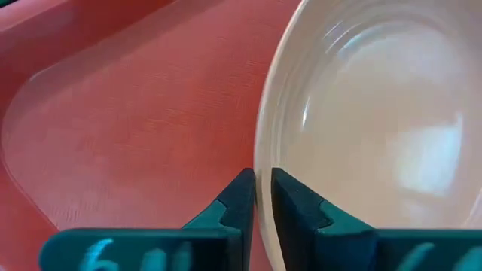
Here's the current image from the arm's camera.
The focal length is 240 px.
Which direction, right or left, would a camera pan that heads away from the plate at 369,128?

Left.

A person stands in front of the camera, facing it. Which of their hands, right or left, is farther from the red tray at 132,75?

Left.

